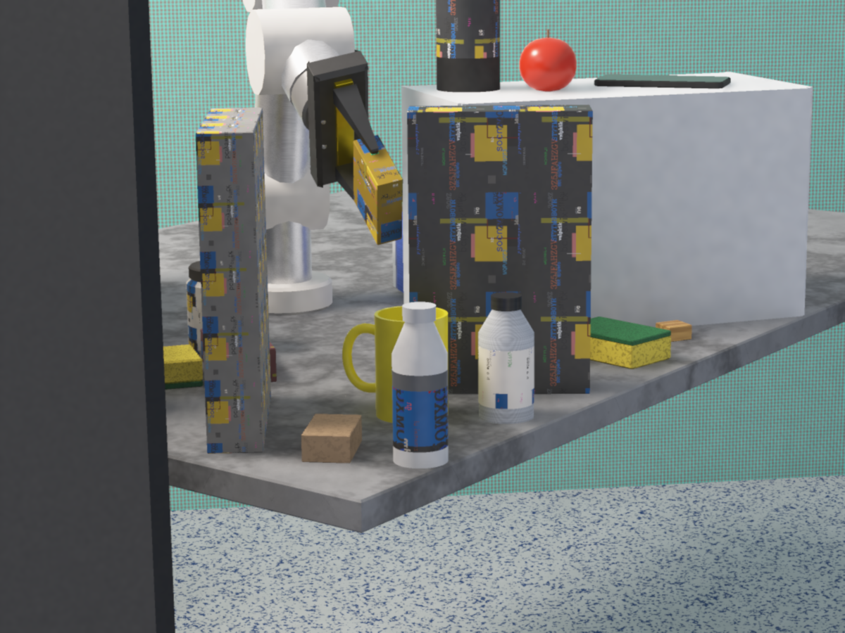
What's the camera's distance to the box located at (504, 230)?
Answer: 1.88 meters
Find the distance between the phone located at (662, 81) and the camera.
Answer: 2.21 meters
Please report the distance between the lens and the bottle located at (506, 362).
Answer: 1.79 meters
